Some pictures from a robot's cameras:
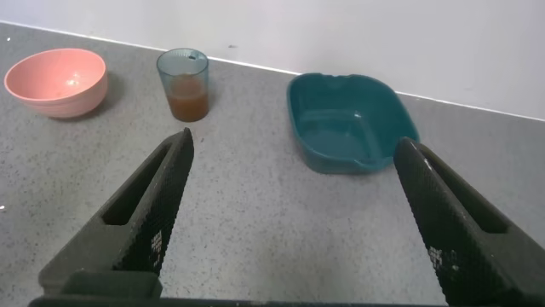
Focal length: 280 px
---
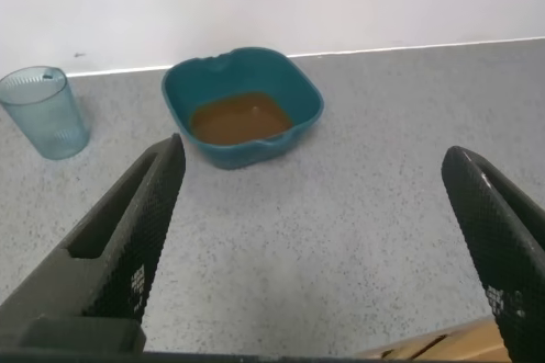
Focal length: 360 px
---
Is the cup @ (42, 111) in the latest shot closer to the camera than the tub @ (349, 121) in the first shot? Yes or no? yes
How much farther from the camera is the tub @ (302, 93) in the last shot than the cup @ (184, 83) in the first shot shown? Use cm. 11 centimeters
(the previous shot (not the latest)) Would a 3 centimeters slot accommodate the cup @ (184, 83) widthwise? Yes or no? no
